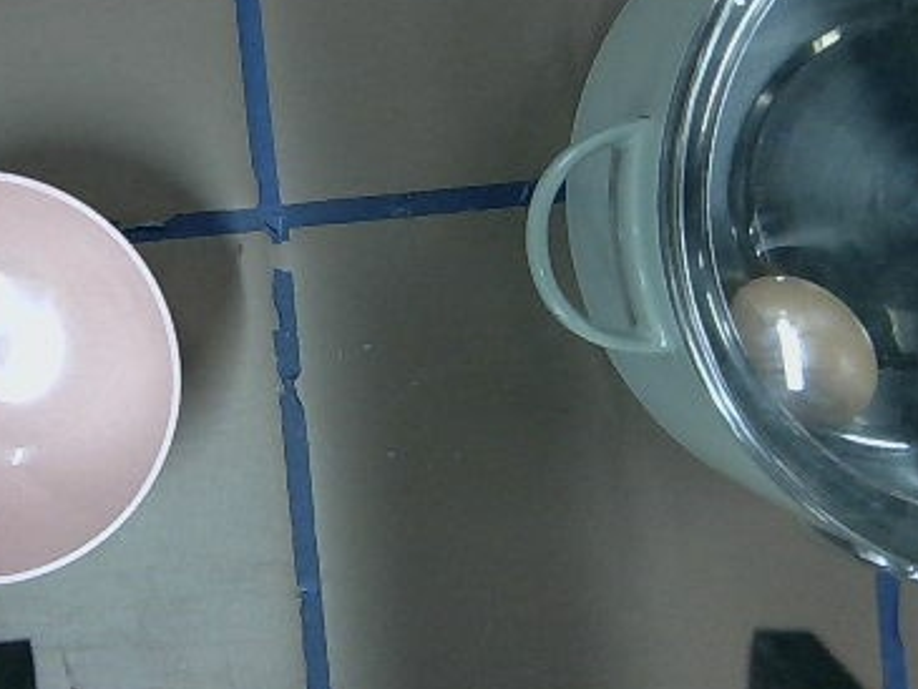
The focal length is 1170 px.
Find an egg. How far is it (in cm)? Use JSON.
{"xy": [803, 343], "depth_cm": 39.4}
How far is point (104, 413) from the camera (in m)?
0.47
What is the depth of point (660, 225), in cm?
35.0
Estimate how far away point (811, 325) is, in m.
0.40
